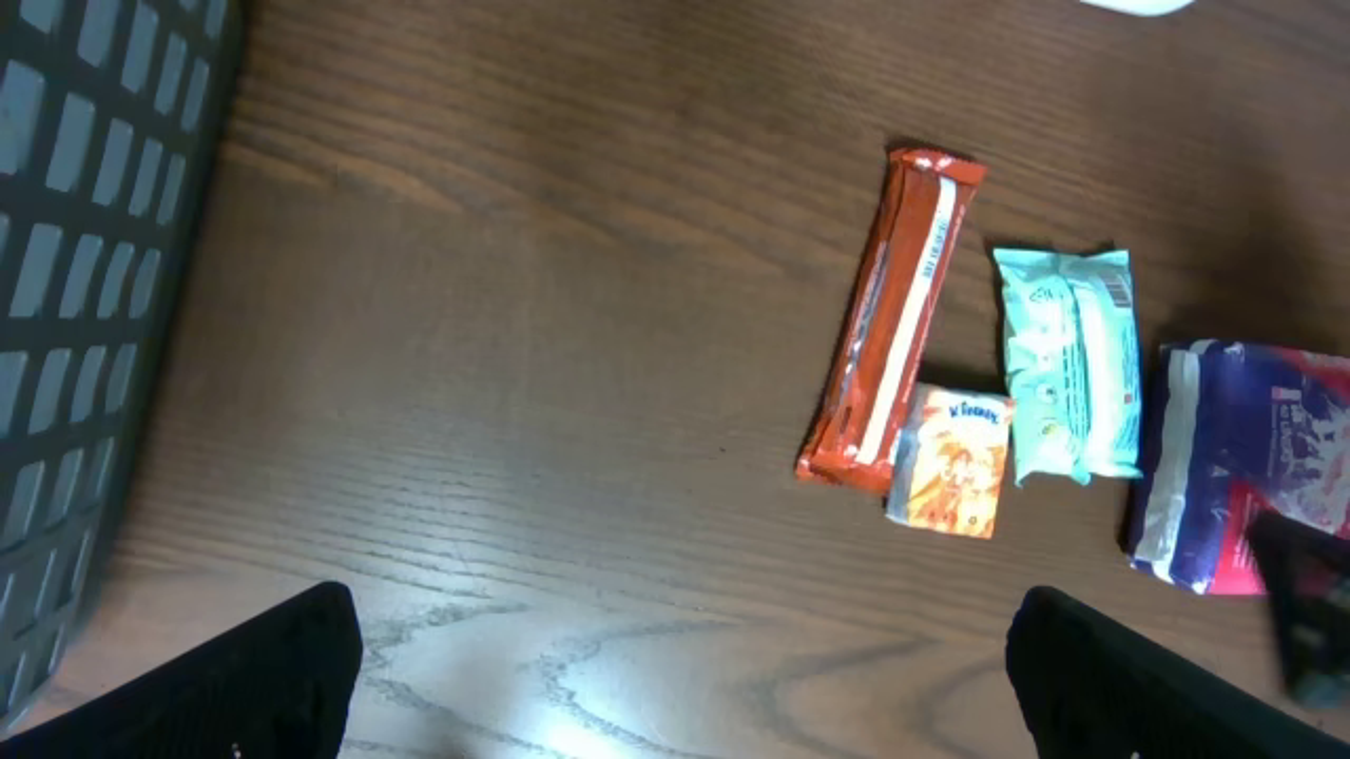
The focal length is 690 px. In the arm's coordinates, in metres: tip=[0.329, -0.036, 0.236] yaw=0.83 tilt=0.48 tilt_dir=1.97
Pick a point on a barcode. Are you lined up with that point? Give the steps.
Barcode: at (1112, 281)
Where the gripper would land: (568, 438)
Offset right in the image ≈ 0.266 m
Offset up in the image ≈ 0.082 m
Image right, in the arm's axes = (cos(yaw), sin(yaw)) = (cos(0.83), sin(0.83)) = (0.675, 0.738)
Image up, in the arm's axes = (-sin(yaw), cos(yaw)) = (-0.738, 0.675)
Move = offset right × image right + offset up × image up = 0.266 × (0.675, 0.738) + 0.082 × (-0.738, 0.675) = (0.119, 0.252) m
Goal = tip + move = (0.329, -0.036) + (0.119, 0.252) = (0.448, 0.216) m
Distance to move = √(0.119² + 0.252²) = 0.279 m
Lined up (within 0.02 m)? 0.279 ≥ 0.02, so no
